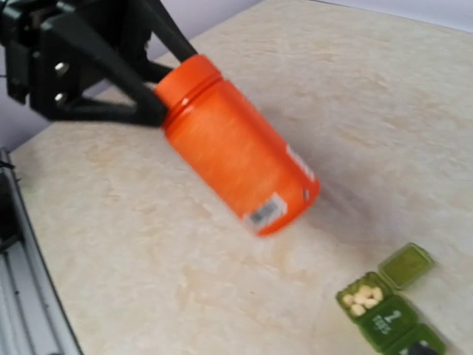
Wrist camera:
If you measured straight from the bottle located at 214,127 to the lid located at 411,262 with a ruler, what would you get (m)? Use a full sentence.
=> Measured in 3D, the distance from the bottle located at 214,127 to the lid located at 411,262 is 0.201 m.
